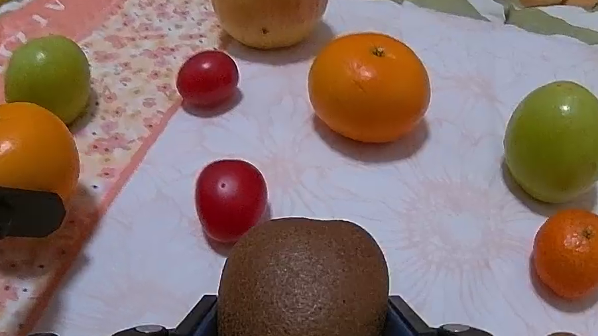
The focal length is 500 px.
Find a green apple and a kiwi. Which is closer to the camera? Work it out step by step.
Green apple: pixel (558, 134), depth: about 18.9 cm
Kiwi: pixel (304, 287), depth: about 11.9 cm
Comparison: 11.9 < 18.9
Closer: kiwi
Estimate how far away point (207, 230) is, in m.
0.193
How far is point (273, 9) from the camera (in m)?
0.262
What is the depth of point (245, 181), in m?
0.192
